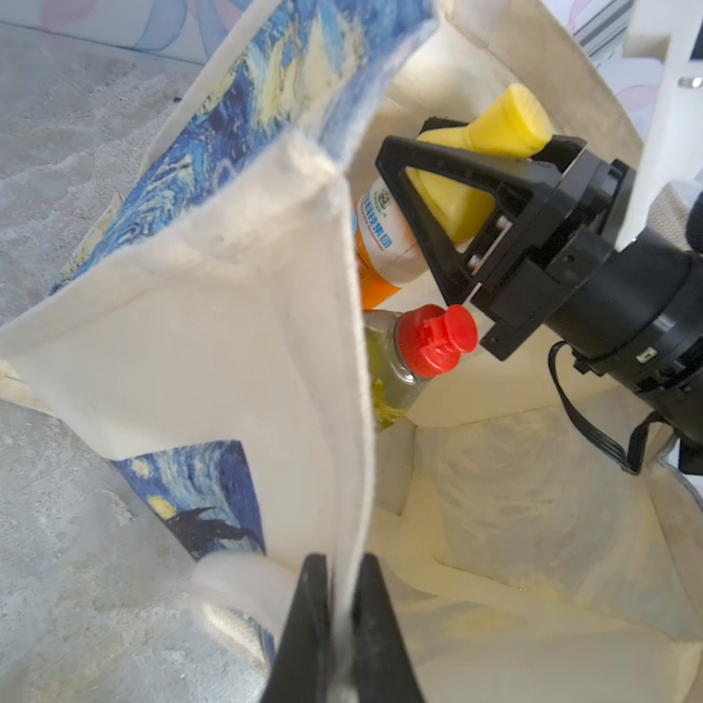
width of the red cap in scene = 0.034 m
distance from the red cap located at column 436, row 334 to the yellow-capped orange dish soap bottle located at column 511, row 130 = 0.087 m
